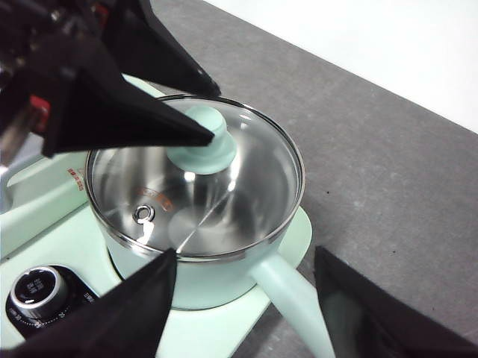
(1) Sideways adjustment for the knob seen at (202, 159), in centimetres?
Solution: left by 3 centimetres
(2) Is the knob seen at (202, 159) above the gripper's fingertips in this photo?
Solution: yes
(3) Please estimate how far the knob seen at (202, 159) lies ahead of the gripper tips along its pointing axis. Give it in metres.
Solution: about 0.11 metres
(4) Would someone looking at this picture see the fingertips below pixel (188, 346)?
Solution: no
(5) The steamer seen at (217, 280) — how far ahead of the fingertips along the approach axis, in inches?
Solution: about 3 inches
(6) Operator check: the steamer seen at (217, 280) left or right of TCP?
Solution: left
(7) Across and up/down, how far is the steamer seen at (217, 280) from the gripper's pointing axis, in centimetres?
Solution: left by 2 centimetres / down by 7 centimetres
